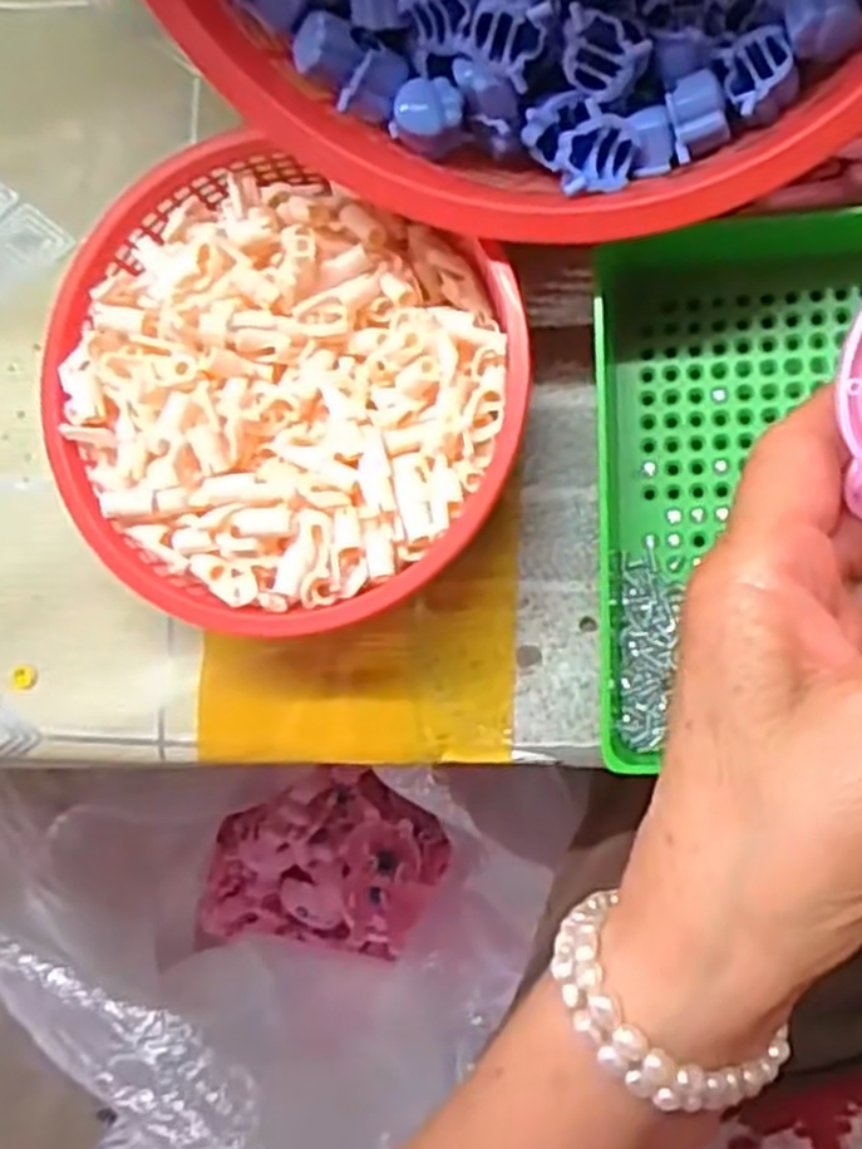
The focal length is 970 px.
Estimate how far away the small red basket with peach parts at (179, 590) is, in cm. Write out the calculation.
Edge pixels: (253, 131), (253, 638)
Physical size ≈ 14.8 cm
Apparent size = 638 − 131 = 507 px
Depth = focal length × physical size / apparent size = 970 × 14.8 / 507 = 28.3 cm
